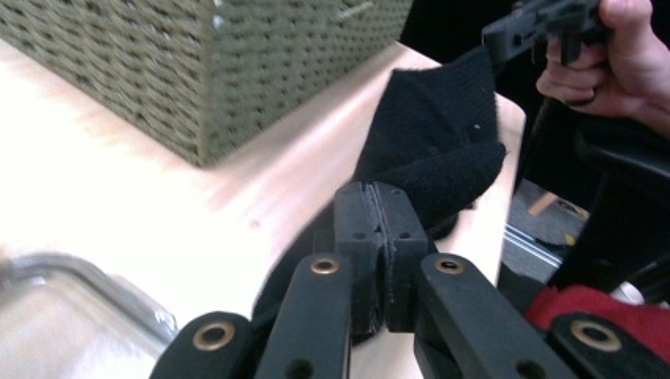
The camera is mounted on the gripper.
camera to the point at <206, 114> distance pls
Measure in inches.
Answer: 7.8 in or so.
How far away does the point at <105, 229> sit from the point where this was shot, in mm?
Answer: 178 mm, roughly.
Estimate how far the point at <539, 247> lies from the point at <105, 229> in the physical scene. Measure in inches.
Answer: It's about 55.8 in.
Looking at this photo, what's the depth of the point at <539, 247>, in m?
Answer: 1.272 m, roughly.
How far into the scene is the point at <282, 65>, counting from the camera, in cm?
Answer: Looks like 24.4 cm.
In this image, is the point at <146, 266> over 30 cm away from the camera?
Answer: No
